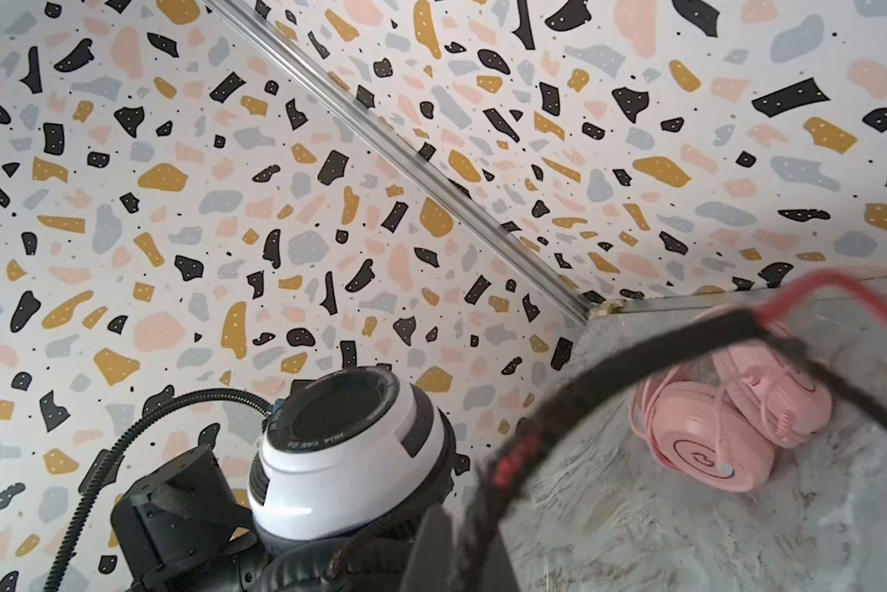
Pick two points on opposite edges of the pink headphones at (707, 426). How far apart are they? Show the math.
True size ~ 15.0 cm
Edges: (665, 466), (782, 357)
Size in the image = sqrt((782 - 665)**2 + (466 - 357)**2) = 160 px
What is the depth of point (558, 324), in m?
0.934
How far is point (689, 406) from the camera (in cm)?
45.2
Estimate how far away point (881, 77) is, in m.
0.378
